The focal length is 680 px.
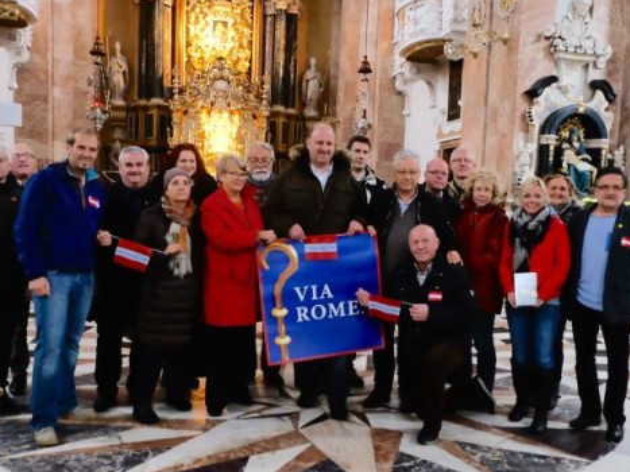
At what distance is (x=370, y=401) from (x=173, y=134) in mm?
21840

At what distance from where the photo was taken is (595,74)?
11714 millimetres

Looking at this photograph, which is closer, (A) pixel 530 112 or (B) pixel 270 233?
(B) pixel 270 233

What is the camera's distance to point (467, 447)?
419 centimetres

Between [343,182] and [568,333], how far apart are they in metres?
4.78

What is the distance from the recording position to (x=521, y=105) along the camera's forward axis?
37.1ft

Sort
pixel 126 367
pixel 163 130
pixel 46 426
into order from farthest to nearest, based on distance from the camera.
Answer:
pixel 163 130 > pixel 126 367 > pixel 46 426

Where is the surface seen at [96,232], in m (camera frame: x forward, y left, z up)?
(4.36, 1.39, 0.02)

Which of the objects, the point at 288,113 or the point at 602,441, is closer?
the point at 602,441

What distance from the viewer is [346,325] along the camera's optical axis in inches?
182

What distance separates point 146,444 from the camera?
4.10 m

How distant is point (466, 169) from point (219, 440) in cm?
272

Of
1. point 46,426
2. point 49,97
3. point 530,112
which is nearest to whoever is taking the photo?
point 46,426

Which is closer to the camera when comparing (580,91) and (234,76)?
(580,91)

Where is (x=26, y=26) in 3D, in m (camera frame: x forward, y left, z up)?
(14.10, 5.87, 4.26)

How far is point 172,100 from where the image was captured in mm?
25491

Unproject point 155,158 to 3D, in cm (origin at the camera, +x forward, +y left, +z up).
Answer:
(2597, 602, 293)

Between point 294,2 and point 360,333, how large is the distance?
24.3 meters

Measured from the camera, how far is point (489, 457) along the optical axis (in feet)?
13.2

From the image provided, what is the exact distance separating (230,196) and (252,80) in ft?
76.2

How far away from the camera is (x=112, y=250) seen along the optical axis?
458 centimetres

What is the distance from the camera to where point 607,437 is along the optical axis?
14.4 ft

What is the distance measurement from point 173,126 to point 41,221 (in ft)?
72.6
